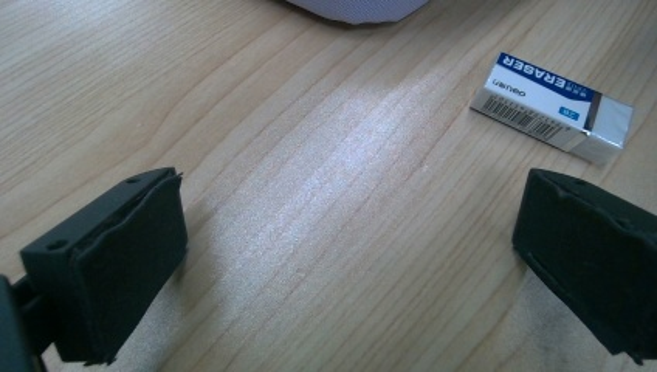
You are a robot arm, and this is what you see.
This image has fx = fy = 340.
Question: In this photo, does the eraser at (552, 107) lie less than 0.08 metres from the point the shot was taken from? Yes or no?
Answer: No

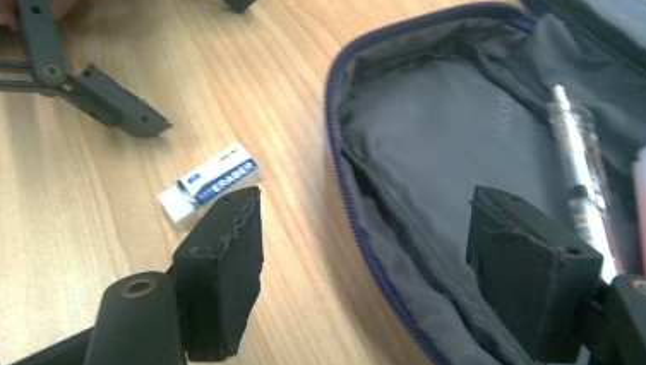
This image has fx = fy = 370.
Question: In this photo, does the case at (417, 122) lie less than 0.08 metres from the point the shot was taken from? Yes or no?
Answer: No

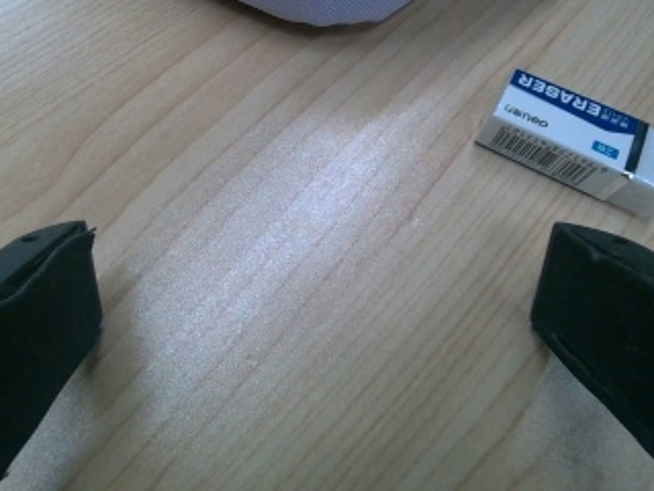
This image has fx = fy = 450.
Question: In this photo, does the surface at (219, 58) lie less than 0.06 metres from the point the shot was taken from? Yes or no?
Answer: No

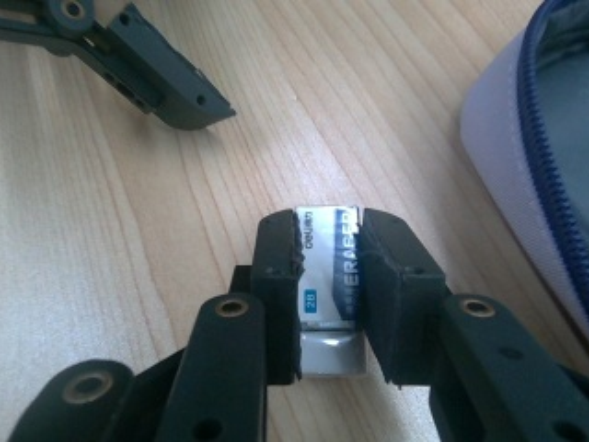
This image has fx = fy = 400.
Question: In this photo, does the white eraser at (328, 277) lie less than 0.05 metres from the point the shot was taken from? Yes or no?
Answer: No

